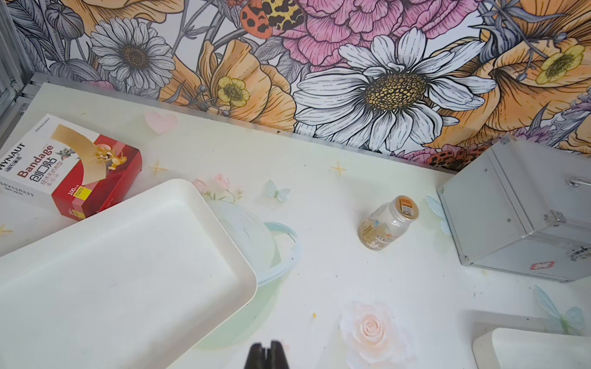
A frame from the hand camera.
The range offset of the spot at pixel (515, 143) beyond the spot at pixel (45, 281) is 211 millimeters.
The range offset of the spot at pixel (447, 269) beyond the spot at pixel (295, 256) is 95 millimeters.
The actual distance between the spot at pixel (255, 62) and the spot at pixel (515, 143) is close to 445 millimeters.
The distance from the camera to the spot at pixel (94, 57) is 471 millimeters.
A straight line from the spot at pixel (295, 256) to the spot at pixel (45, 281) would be 315 millimeters long.
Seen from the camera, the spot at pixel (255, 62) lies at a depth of 495 millimeters.
